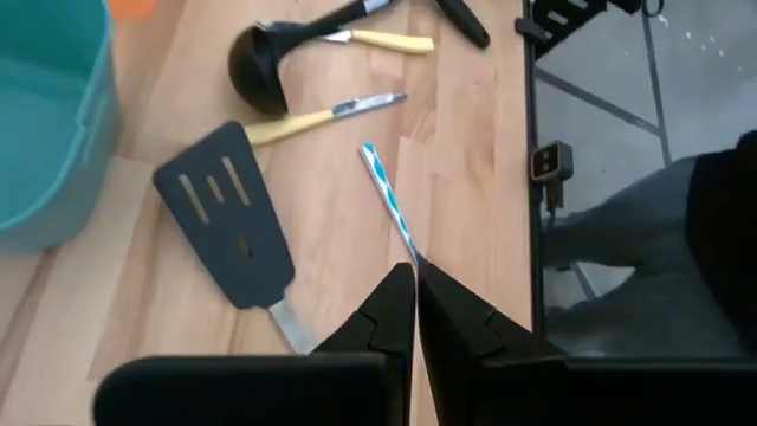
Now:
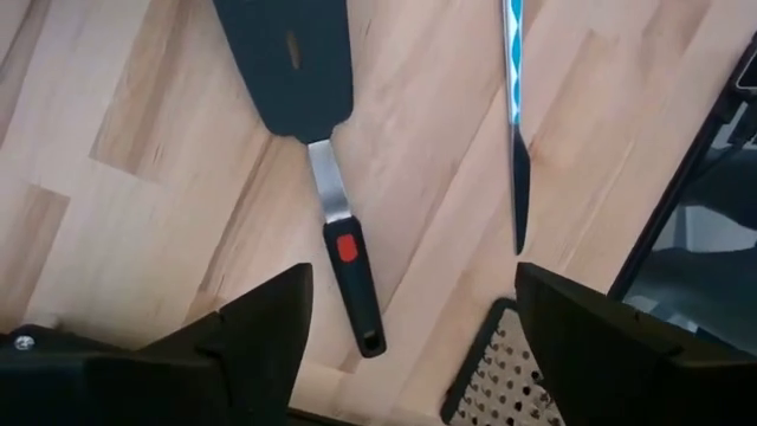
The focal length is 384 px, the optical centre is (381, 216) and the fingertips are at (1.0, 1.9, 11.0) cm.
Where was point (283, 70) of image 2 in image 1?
[240, 260]
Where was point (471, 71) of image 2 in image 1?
[368, 222]
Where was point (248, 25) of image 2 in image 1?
[210, 238]
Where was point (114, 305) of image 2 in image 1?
out of view
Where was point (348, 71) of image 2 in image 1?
[285, 248]
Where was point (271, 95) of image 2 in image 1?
[234, 280]
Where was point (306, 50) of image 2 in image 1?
[253, 242]
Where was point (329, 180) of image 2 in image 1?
[293, 328]
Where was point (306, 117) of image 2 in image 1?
[262, 288]
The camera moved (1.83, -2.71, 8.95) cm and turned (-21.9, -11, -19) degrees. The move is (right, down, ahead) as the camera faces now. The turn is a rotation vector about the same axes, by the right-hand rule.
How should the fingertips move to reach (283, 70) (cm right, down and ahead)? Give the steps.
Same point in image 1: (240, 260)
Lens distortion: small
Corrected for the turn = (240, 260) rotated by (21.9, 11, 19) degrees = (332, 77)
Shift in x = 332 - 283 = 49 px
Pixels from centre = 332 - 381 = -49 px
Depth = (focal length * move right - pixels from centre * move ahead) / shift = (384 * 1.83 - (-49) * 8.95) / 49 = (702.72 - (-438.55)) / 49 = 1141.27 / 49 = 23.3 cm
Right of the camera = (x - centre x) * depth / focal length = (283 - 381) * 23.3 / 384 = -5.9 cm
Down from the camera = (y - centre y) * depth / focal length = (70 - 216) * 23.3 / 384 = -8.9 cm
Offset = (right, down, depth) - fingertips = (-5.9, -8.9, 23.3) - (1.0, 1.9, 11.0) = (-6.9, -10.8, 12.3) cm
Is that point where the fingertips would close? no
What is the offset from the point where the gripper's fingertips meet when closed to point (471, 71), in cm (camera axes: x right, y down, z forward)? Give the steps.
Same point in image 1: (368, 222)
Lens distortion: small
Corrected for the turn = (368, 222) rotated by (21.9, 11, 19) degrees = (468, 78)
Shift in y = 78 - 71 = 7 px, too small to triangulate
Depth: about 28.3 cm
Right of the camera = (x - centre x) * depth / focal length = (471 - 381) * 28.3 / 384 = 6.6 cm
Down from the camera = (y - centre y) * depth / focal length = (71 - 216) * 28.3 / 384 = -10.7 cm
Offset = (right, down, depth) - fingertips = (6.6, -10.7, 28.3) - (1.0, 1.9, 11.0) = (5.6, -12.6, 17.3) cm
Is that point where the fingertips would close? no
